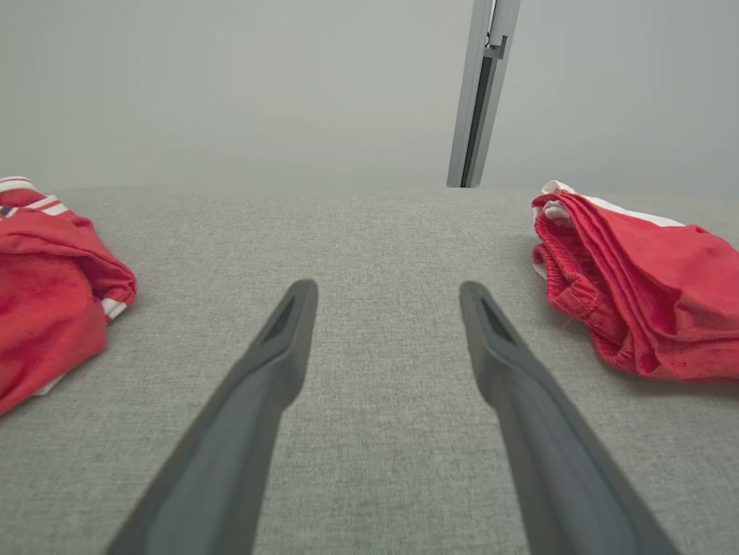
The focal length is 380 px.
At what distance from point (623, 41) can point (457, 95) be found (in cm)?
29.2

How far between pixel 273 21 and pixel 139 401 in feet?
1.907

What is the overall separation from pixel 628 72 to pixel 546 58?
155 mm

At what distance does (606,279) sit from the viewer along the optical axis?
0.198 m

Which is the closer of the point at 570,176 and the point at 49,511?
the point at 49,511

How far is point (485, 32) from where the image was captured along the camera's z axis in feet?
1.904

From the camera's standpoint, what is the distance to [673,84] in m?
0.618

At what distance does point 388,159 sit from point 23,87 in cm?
59.6

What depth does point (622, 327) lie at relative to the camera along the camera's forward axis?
19.4 cm

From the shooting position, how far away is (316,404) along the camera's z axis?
18.6 centimetres

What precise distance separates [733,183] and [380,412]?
98.1 centimetres

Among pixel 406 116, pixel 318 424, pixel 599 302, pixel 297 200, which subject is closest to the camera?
pixel 318 424

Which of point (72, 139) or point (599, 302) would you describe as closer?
point (599, 302)

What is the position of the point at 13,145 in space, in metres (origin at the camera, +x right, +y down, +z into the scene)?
(-0.609, -0.226, 0.661)

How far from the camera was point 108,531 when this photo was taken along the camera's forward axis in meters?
0.146

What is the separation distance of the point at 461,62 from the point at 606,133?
321 millimetres

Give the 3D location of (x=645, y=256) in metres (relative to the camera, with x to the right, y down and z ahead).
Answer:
(0.154, -0.012, 0.198)

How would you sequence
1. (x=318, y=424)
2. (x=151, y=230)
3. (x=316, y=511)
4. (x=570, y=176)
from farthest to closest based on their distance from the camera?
(x=570, y=176) > (x=151, y=230) > (x=318, y=424) > (x=316, y=511)

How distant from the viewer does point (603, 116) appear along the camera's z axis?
65.6 cm

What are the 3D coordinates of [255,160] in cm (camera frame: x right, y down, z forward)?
(-20.4, -20.9, 69.0)

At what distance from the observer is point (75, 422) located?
0.180 metres

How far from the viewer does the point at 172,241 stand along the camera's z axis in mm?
307
